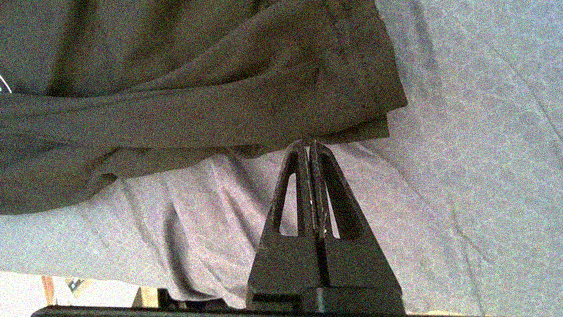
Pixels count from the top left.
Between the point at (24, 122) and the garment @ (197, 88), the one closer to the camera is the garment @ (197, 88).
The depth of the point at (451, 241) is 147 millimetres.
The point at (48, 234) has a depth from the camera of 278 millimetres.
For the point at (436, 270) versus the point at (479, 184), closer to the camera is the point at (479, 184).
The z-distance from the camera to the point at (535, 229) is 132 millimetres.
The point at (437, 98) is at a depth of 136 millimetres.
